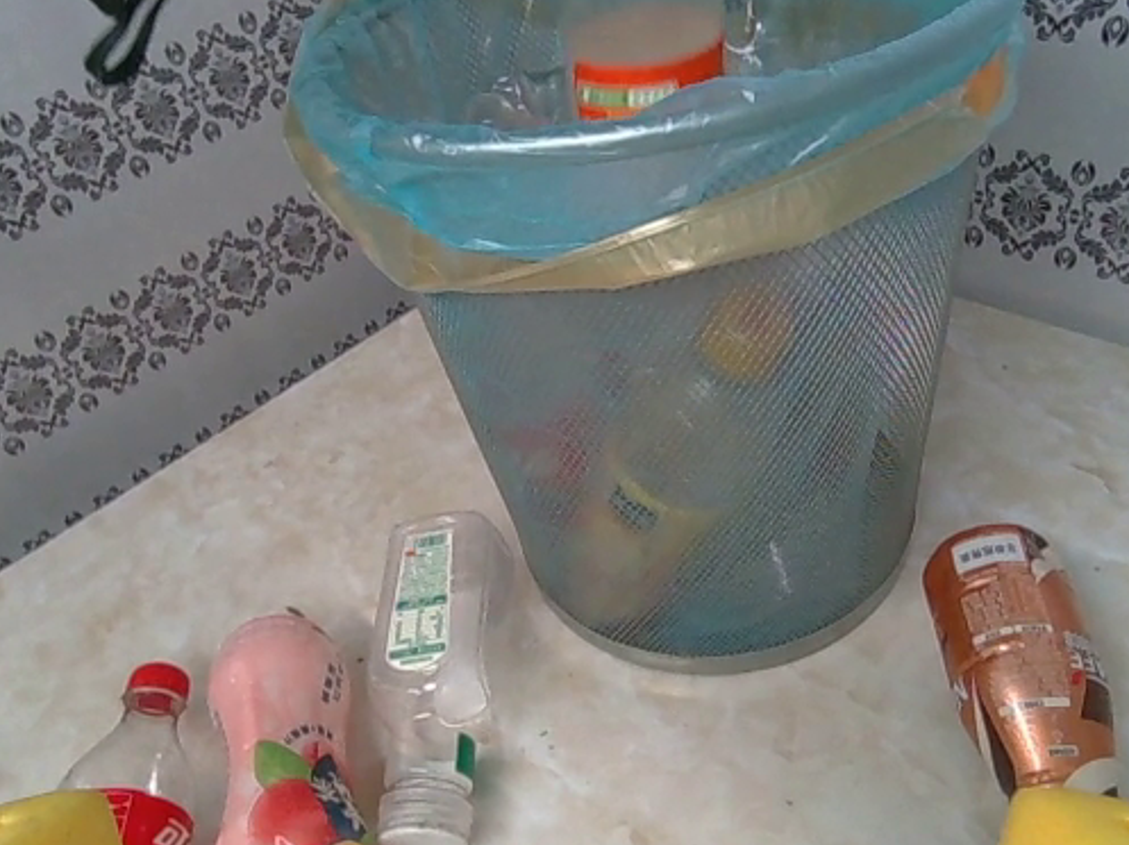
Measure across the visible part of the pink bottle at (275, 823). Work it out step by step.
Physical size ≈ 5.5 cm
Endpoints: (222, 825), (361, 821)
Apparent size = sqrt((361 - 222)^2 + (825 - 821)^2) = 139 px
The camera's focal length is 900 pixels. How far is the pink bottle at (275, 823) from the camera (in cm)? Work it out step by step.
Distance = focal length * physical size / apparent size = 900 * 5.5 / 139 = 35.6 cm
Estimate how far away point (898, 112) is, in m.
0.25
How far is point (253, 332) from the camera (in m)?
0.74
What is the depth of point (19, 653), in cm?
55.2
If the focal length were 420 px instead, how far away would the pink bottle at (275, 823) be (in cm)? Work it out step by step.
Distance = focal length * physical size / apparent size = 420 * 5.5 / 139 = 16.6 cm
